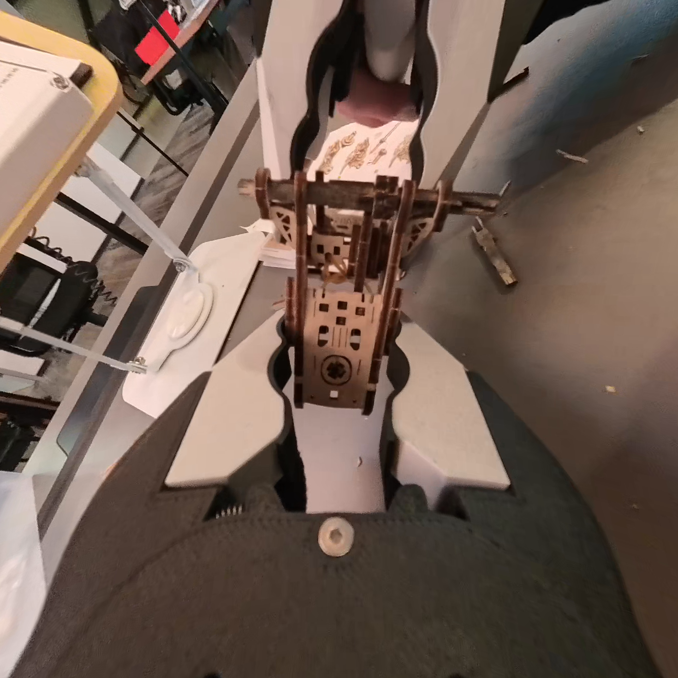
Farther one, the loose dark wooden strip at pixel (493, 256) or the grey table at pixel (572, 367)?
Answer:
The loose dark wooden strip.
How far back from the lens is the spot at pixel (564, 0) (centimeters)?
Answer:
~15.7cm.
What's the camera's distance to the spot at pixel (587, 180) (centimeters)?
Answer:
~15.9cm.
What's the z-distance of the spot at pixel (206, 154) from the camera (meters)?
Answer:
~0.584m.
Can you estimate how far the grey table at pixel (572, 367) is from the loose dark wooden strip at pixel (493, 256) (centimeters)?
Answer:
~7.2cm.
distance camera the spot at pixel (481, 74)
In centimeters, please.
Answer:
~10.0cm.
